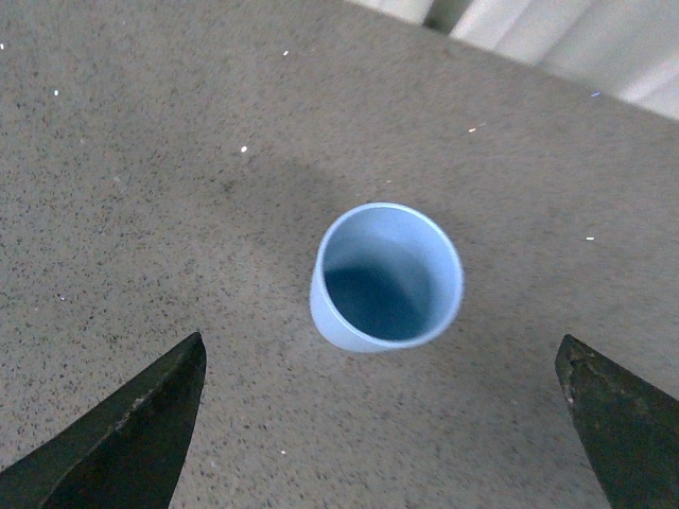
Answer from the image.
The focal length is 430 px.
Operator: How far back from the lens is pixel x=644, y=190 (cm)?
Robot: Around 42.1 centimeters.
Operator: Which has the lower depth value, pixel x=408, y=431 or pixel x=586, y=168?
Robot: Pretty sure it's pixel x=408, y=431.
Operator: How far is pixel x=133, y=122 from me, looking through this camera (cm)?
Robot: Its depth is about 33.3 centimeters.
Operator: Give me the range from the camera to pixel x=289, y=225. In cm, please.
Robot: 32.8 centimeters from the camera.
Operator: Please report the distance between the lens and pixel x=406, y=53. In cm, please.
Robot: About 42.2 centimeters.
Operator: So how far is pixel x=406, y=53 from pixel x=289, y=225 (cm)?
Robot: They're about 23.0 centimeters apart.
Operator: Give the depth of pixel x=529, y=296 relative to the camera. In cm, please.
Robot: 34.9 centimeters.
